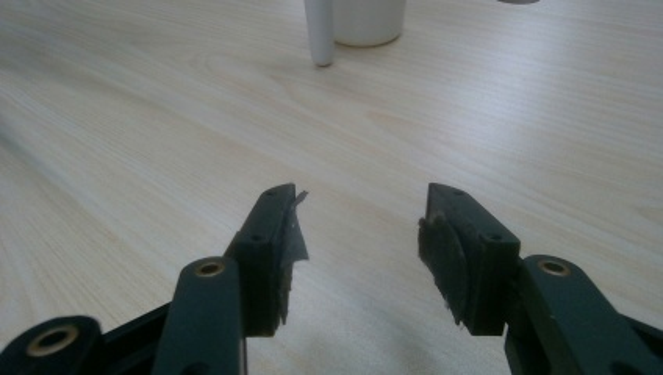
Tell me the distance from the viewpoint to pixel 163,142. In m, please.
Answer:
It's 0.208 m away.
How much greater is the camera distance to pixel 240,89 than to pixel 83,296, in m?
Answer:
0.106 m more distance.
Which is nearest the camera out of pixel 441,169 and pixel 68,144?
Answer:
It looks like pixel 441,169 is nearer.
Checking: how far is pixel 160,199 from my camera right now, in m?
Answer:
Estimated at 0.176 m.
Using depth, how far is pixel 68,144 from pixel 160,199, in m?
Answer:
It's about 0.091 m.
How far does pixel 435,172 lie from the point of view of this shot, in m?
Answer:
Close to 0.180 m.
